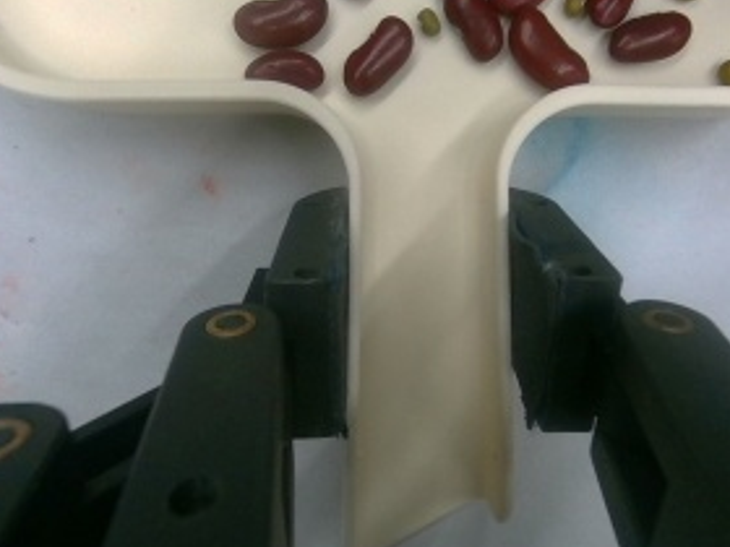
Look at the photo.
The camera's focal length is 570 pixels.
From the viewpoint of this shot, is the point at column 397, row 212 under 70 millimetres away?
Answer:
Nope.
Estimate depth: the point at column 590, row 183. I need it in mm.
Answer:
106 millimetres.
I want to know how far the point at column 144, row 126 is from the camera. I need it in mm.
Answer:
106 millimetres.
Estimate how far from the lens the point at column 142, row 378 is. I need it in mm.
Answer:
107 millimetres.
How far into the scene is the point at column 673, row 71, counting from the camera, in mm?
Answer:
103 millimetres.
